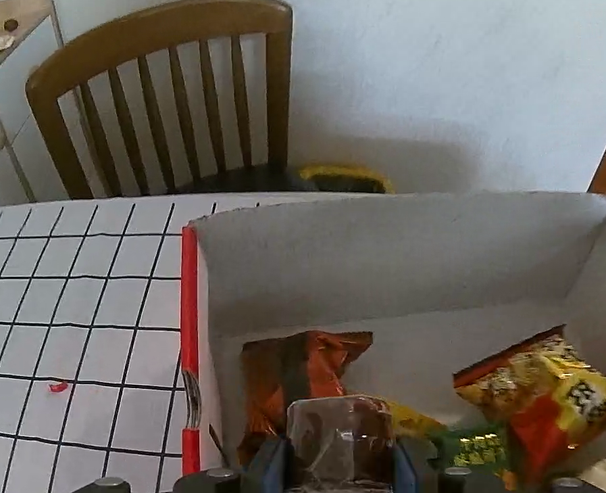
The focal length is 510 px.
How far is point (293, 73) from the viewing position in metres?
1.030

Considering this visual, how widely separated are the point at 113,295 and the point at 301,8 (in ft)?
2.488

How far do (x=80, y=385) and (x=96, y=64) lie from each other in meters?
0.578

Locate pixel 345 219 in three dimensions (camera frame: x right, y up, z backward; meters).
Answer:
(0.024, 0.016, -0.289)

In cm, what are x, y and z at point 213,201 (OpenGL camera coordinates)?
(-7.9, 4.1, -44.7)

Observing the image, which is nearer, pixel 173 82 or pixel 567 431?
pixel 567 431

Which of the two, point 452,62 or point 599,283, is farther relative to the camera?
point 452,62

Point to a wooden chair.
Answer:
(168,94)

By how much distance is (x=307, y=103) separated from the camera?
42.69 inches

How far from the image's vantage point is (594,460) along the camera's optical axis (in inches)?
10.72

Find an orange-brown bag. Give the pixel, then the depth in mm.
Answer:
[300, 371], 265 mm

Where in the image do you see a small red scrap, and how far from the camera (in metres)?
(57, 388), 0.321 metres

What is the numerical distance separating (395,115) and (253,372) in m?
0.923

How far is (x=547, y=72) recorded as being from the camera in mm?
996

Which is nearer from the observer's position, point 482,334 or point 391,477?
point 391,477

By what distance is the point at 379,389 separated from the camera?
12.51 inches

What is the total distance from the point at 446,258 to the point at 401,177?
0.943 meters

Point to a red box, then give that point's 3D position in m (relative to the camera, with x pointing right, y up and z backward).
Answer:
(190, 310), at (-0.054, -0.030, -0.237)

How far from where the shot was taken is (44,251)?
41.3 cm

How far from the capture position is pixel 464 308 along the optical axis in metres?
0.358

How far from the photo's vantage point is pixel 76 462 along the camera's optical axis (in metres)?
0.284

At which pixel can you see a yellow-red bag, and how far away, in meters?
[546, 402], 0.249 meters
